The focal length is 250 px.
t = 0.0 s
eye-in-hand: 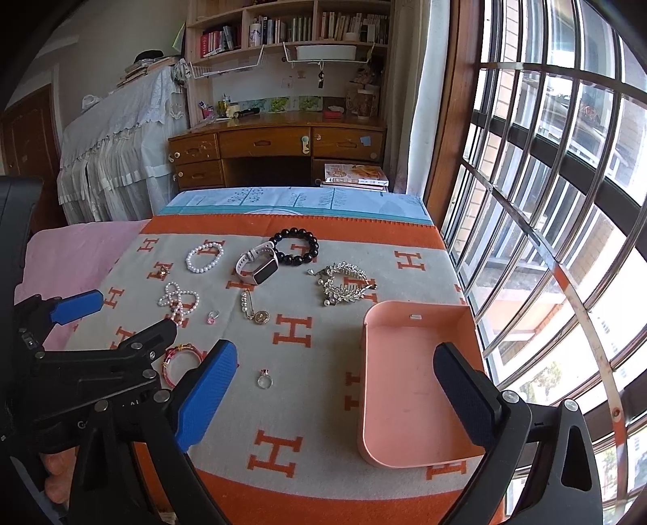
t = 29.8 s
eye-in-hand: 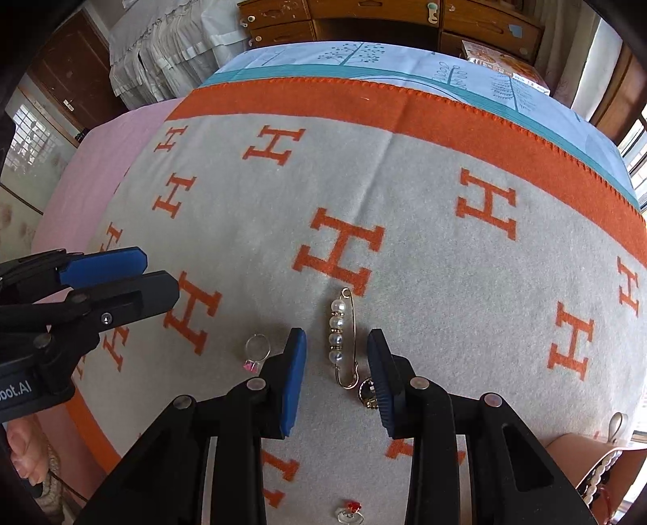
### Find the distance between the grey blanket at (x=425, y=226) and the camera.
Close to 141 mm.

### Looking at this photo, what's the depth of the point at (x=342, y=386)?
Its depth is about 122 mm.

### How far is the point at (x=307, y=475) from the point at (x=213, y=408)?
About 87 mm, straight-line.

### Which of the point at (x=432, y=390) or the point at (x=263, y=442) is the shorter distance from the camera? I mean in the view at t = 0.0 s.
The point at (x=263, y=442) is closest.

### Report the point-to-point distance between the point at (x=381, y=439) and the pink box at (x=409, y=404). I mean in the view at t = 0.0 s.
About 49 mm, straight-line.

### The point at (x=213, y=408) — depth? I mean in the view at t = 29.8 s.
68 mm.

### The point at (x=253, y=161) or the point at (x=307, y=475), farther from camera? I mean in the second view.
That would be the point at (x=253, y=161).

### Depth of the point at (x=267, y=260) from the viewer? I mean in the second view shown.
Around 150 mm.

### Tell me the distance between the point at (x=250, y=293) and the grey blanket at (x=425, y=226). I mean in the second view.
I'd say 114 mm.

